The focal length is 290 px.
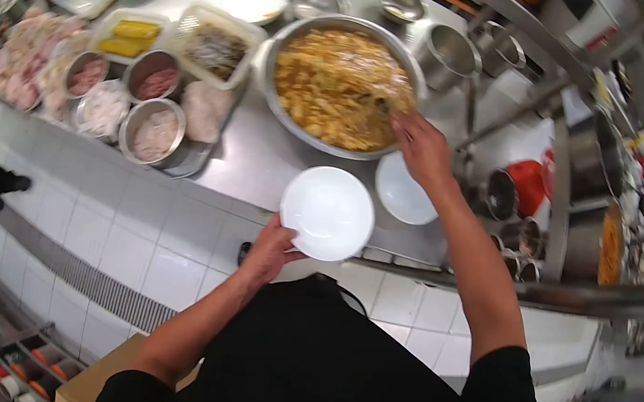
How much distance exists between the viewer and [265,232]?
50.0 cm

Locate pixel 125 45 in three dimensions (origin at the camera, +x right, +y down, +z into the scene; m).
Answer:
(-0.479, -0.385, 0.501)

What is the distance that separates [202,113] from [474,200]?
2.366 feet

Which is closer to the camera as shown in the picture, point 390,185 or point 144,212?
point 390,185

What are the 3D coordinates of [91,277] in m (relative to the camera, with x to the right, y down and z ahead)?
(-1.303, 0.486, 1.200)

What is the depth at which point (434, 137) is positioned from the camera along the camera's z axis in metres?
0.40

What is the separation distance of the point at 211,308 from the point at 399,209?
0.42 m

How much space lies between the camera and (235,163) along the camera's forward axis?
608 mm

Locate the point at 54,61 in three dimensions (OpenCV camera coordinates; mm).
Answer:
(-687, -354, 418)

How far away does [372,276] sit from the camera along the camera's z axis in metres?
1.51

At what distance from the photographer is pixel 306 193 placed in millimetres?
502

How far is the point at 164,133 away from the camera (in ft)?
1.70

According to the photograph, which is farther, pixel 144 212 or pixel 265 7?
pixel 144 212

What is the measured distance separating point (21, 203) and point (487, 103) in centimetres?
286.0

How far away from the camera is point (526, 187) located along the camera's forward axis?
25.98 inches

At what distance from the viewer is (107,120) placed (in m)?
0.45

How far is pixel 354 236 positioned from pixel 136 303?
141.2 cm

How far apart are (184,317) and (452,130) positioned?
77.0 centimetres

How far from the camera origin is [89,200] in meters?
1.25

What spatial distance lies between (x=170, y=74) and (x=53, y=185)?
1534mm
